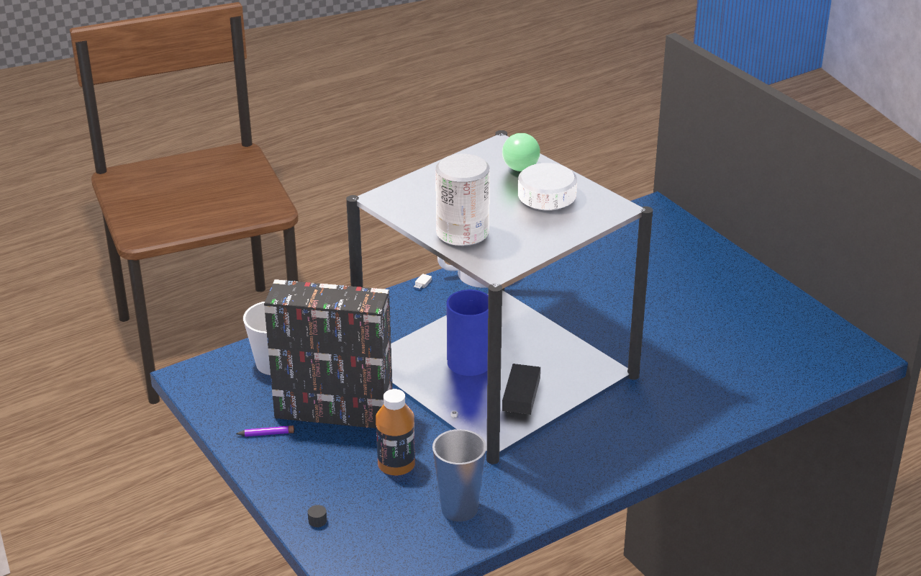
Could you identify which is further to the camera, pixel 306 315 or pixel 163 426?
pixel 163 426

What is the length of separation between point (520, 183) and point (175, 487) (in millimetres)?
1674

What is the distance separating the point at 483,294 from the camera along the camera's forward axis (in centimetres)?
232.4

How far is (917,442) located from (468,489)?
196.3cm

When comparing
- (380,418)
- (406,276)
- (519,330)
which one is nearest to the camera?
(380,418)

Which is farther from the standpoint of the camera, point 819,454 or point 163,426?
point 163,426

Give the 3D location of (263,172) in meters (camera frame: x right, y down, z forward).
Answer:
(-0.498, -0.293, 3.831)

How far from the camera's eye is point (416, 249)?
4.379m

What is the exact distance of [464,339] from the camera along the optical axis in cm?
230.0

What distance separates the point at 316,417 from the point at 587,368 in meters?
0.430

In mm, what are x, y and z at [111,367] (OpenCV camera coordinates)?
(-903, 206, 3920)

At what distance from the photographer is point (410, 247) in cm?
438.8

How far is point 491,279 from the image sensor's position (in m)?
2.033

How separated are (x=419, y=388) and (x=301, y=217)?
228.1cm

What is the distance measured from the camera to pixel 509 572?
3.311 m

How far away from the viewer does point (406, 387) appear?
7.599 ft

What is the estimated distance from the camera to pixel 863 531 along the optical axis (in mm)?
2605
